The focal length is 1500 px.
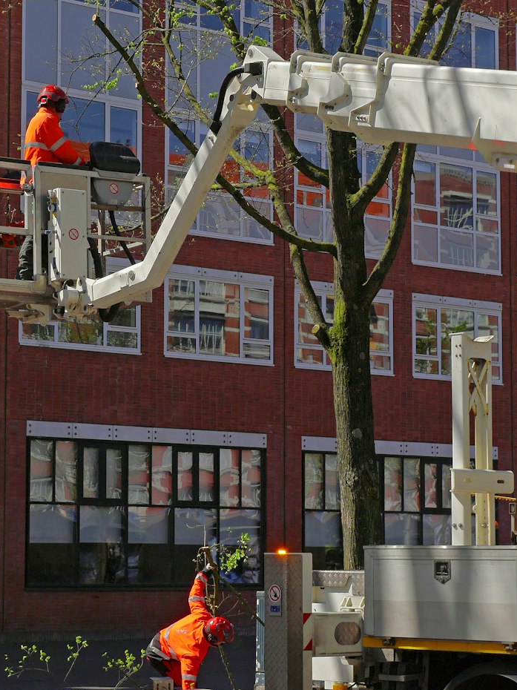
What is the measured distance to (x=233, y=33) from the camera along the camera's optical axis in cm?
1517

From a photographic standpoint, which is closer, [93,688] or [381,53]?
[381,53]

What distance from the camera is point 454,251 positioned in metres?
35.0

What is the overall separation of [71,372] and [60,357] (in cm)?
38

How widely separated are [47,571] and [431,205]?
12.6 meters

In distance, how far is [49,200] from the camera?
952 centimetres

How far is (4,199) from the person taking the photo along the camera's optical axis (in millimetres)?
11025

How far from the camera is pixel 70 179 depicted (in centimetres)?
963

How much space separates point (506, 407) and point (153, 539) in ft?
32.7

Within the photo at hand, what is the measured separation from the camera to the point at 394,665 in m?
8.46

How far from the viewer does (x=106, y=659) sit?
2386cm

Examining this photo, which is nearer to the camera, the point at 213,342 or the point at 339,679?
the point at 339,679

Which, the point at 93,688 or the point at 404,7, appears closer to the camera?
the point at 93,688

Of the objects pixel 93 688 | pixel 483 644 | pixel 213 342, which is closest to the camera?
pixel 483 644

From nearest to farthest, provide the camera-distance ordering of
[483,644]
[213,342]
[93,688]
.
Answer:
[483,644] < [93,688] < [213,342]

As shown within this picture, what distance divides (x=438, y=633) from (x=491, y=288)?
1098 inches

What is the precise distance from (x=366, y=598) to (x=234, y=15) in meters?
22.6

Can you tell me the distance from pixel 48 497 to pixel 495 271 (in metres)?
12.9

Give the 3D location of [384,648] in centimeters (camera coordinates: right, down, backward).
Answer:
(71, 172, -850)

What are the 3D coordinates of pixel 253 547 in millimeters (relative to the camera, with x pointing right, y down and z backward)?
(-108, 4216, -31282)

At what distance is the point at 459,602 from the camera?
804 centimetres

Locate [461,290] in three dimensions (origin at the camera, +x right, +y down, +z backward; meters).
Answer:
(4.70, -1.26, -34.90)

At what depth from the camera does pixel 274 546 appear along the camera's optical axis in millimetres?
31072
